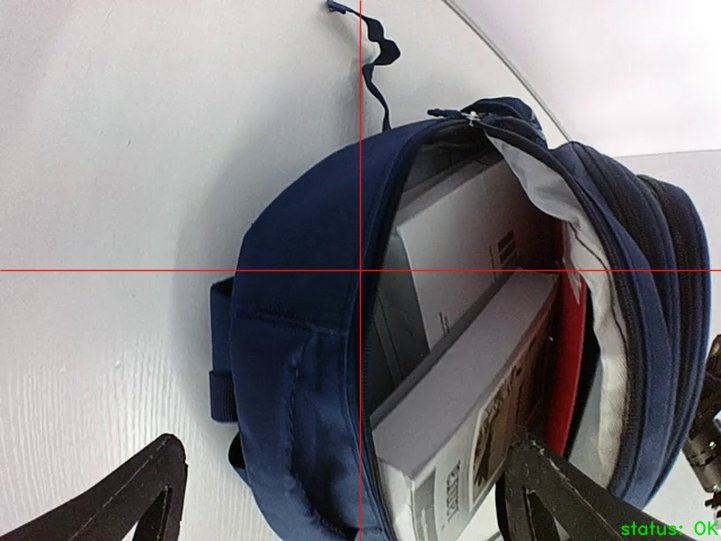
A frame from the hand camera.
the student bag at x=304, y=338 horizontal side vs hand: left
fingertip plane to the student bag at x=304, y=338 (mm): 54
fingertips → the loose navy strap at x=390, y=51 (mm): 303
